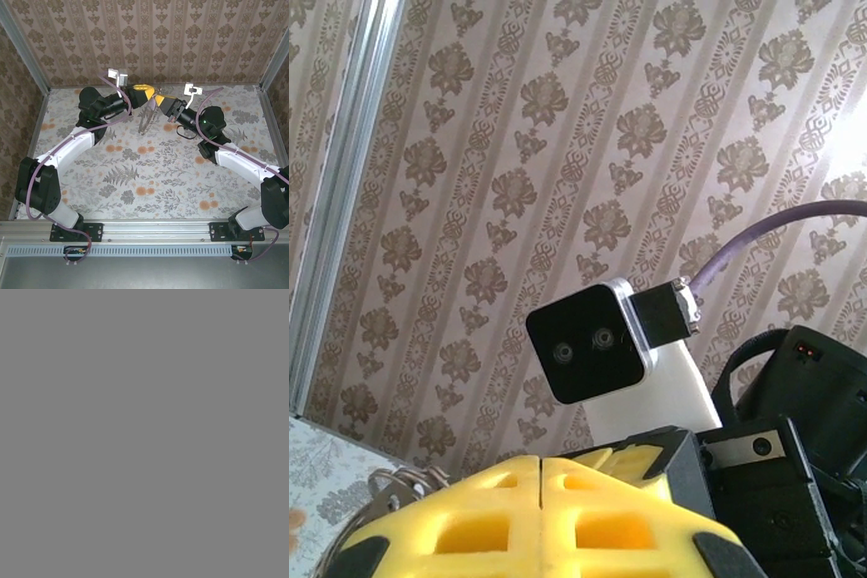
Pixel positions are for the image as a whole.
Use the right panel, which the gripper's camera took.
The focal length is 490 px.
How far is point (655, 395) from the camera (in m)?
0.190
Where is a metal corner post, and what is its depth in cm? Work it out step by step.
Position in the image: (333, 239)
Opposite edges: (317, 199), (353, 208)
Span in the image = √((353 − 317)² + (208 − 199)²) = 37 px
Real span ≈ 5.3 cm
Depth = focal length × real span / span in the image = 490 × 5.3 / 37 = 70.2 cm
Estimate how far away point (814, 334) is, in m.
0.223
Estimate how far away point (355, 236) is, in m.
0.758
